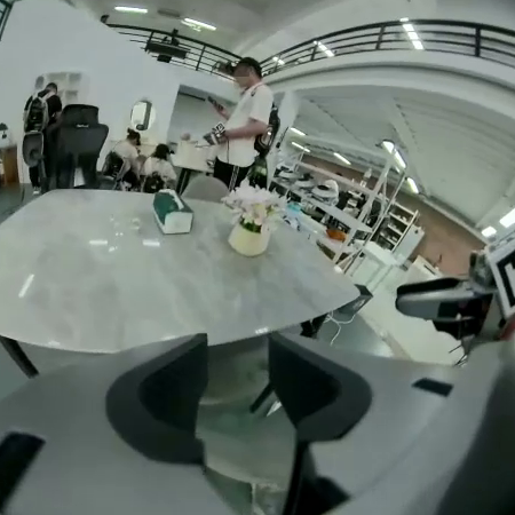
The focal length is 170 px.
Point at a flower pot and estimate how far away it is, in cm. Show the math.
Location: (247, 243)
Opposite edges: (229, 239), (268, 240)
Size in the image = √((268 − 229)² + (240 − 239)²) = 39 px
Physical size ≈ 11.6 cm
Depth = focal length × physical size / size in the image = 170 × 11.6 / 39 = 50.6 cm
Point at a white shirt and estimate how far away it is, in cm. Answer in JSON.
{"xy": [258, 98], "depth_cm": 100.4}
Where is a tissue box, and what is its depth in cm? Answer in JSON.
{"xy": [173, 214], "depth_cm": 45.5}
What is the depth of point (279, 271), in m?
0.492
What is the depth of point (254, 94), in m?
1.004
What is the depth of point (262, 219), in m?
0.422
